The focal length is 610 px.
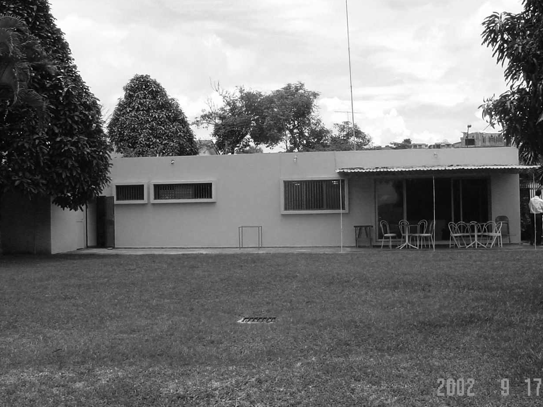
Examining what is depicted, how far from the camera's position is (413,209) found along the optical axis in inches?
721

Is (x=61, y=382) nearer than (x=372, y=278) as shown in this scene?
Yes

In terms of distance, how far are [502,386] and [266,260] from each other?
32.9 ft

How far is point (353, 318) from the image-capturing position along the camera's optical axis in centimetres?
742

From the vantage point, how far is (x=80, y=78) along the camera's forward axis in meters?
16.7

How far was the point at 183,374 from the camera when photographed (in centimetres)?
530

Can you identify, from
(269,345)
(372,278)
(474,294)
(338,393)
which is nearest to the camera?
(338,393)

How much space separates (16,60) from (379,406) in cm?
1261

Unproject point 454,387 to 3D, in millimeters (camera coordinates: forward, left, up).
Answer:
(4761, -1427, -1437)

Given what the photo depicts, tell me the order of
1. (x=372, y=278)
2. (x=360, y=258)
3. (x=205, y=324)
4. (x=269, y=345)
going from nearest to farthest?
(x=269, y=345), (x=205, y=324), (x=372, y=278), (x=360, y=258)

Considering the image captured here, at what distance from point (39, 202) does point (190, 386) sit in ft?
48.6

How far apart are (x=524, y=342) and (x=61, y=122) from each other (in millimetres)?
13009

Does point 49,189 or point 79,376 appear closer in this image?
point 79,376

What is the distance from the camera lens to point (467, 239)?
18591 mm

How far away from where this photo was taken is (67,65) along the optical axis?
54.5ft

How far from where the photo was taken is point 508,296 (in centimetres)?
882

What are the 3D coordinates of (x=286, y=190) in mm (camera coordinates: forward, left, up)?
(19055, -460, 419)

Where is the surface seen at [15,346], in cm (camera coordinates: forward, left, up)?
(645, 269, -151)

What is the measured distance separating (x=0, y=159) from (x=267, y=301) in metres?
9.61

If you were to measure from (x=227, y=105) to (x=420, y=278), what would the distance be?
107ft

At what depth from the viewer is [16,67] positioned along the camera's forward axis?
14.0 metres

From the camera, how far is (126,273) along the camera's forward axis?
12.5 meters

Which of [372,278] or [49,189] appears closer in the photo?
[372,278]
